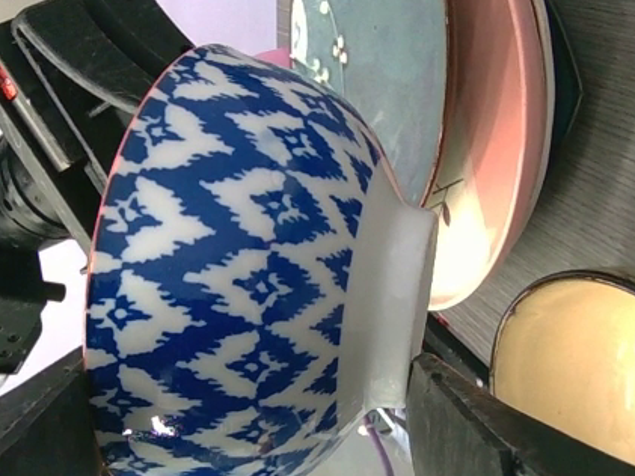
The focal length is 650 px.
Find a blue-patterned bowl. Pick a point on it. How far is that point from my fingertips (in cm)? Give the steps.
Where the fingertips would meet: at (258, 356), depth ~ 14.9 cm
Blue-patterned bowl: at (257, 286), depth ~ 11.8 cm
Forward = object depth - fingertip depth = 11.8 - 14.9 = -3.1 cm
Right of the fingertips ~ 0.0 cm
Down from the fingertips ~ -1.6 cm
Straight-line distance = sqrt(forward**2 + right**2 + down**2) = sqrt((-3.1)**2 + 0.0**2 + (-1.6)**2) = 3.5 cm
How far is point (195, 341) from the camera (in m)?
0.118
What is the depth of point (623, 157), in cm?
28.4
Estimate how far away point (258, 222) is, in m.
0.119
